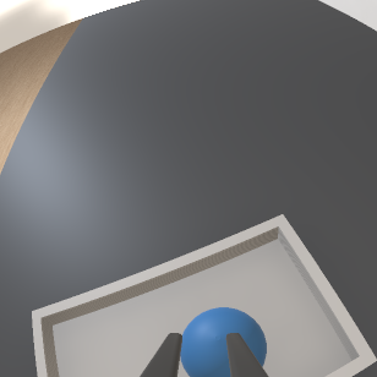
Prompt: Is the tray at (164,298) leftward or rightward of the gripper?
Response: Left.

Prompt: How far in front of the end effector tip, along its axis, is the tray?
Response: Approximately 6.5 cm.

